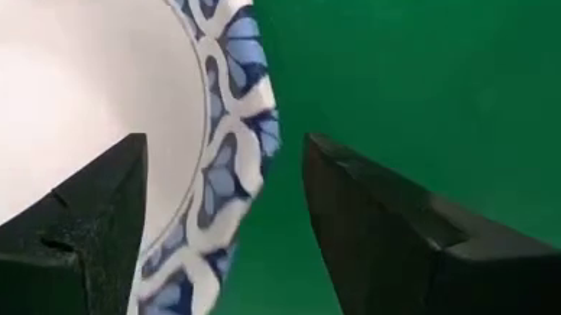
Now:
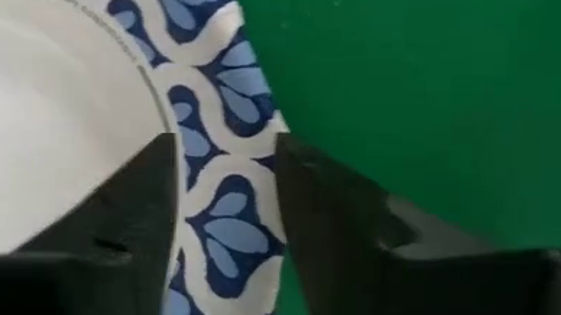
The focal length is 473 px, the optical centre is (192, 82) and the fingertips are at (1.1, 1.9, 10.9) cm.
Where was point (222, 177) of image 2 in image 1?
[224, 134]
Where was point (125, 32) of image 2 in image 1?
[181, 11]
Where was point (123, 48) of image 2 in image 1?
[182, 25]
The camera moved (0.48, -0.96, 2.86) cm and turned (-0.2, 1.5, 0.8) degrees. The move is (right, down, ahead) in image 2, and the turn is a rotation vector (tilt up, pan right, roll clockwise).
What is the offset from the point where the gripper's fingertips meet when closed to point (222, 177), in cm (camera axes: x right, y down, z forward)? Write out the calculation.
Same point in image 1: (224, 134)
Lens distortion: small
Without the rotation = (224, 134) rotated by (0.2, -1.5, -0.8) degrees = (212, 132)
Shift in y = 132 - 177 = -45 px
Pixels from centre = 132 - 82 = 50 px
Depth = (focal length * move down - pixels from centre * move ahead) / shift = (473 * (-0.96) - 50 * 2.86) / (-45) = (-454.08 - 143) / (-45) = -597.08 / (-45) = 13.3 cm
Right of the camera = (x - centre x) * depth / focal length = (222 - 192) * 13.3 / 473 = 0.8 cm
Down from the camera = (y - centre y) * depth / focal length = (177 - 82) * 13.3 / 473 = 2.7 cm
Offset = (right, down, depth) - fingertips = (0.8, 2.7, 13.3) - (1.1, 1.9, 10.9) = (-0.3, 0.8, 2.4) cm
Between the fingers? no
